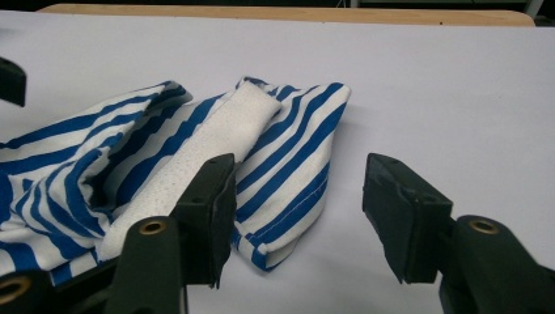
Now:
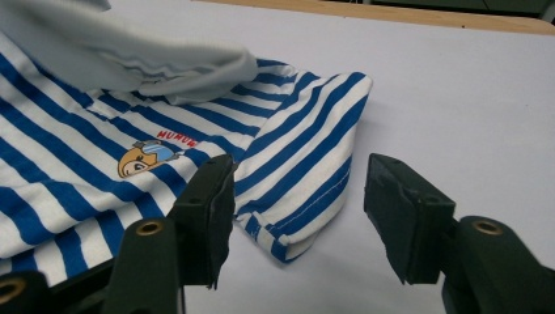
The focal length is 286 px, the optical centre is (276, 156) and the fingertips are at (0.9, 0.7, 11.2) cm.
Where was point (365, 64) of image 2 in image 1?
[344, 68]
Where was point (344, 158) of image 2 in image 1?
[323, 165]
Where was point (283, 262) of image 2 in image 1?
[264, 270]
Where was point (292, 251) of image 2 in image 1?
[272, 259]
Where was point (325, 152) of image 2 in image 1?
[304, 159]
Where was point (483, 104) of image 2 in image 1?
[459, 98]
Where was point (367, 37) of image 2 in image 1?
[344, 41]
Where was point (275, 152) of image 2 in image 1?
[259, 162]
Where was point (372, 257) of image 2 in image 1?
[359, 259]
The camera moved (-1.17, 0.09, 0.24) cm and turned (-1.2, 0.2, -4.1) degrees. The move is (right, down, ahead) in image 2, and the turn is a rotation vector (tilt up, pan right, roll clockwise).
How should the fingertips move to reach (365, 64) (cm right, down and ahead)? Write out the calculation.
Same point in image 1: (344, 68)
Lens distortion: small
Corrected for the turn = (344, 68) rotated by (1.2, -0.2, 4.1) degrees = (350, 67)
Parallax in x = 350 - 365 = -15 px
Pixels from centre = 350 - 276 = 74 px
Depth = (focal length * move right - pixels from centre * move ahead) / parallax = (286 * (-1.17) - 74 * 0.24) / (-15) = (-334.62 - 17.76) / (-15) = -352.38 / (-15) = 23.5 cm
Right of the camera = (x - centre x) * depth / focal length = (365 - 276) * 23.5 / 286 = 7.3 cm
Down from the camera = (y - centre y) * depth / focal length = (64 - 156) * 23.5 / 286 = -7.6 cm
Offset = (right, down, depth) - fingertips = (7.3, -7.6, 23.5) - (0.9, 0.7, 11.2) = (6.4, -8.3, 12.3) cm
Would closing now pinch that exact spot? no
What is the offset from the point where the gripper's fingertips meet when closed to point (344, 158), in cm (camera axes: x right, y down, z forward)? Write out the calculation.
Same point in image 1: (323, 165)
Lens distortion: small
Corrected for the turn = (323, 165) rotated by (1.2, -0.2, 4.1) degrees = (321, 162)
Parallax in x = 321 - 344 = -23 px
Pixels from centre = 321 - 276 = 45 px
Depth = (focal length * move right - pixels from centre * move ahead) / parallax = (286 * (-1.17) - 45 * 0.24) / (-23) = (-334.62 - 10.8) / (-23) = -345.42 / (-23) = 15.0 cm
Right of the camera = (x - centre x) * depth / focal length = (344 - 276) * 15.0 / 286 = 3.6 cm
Down from the camera = (y - centre y) * depth / focal length = (158 - 156) * 15.0 / 286 = 0.1 cm
Offset = (right, down, depth) - fingertips = (3.6, 0.1, 15.0) - (0.9, 0.7, 11.2) = (2.7, -0.6, 3.8) cm
Would closing now pinch that exact spot? no
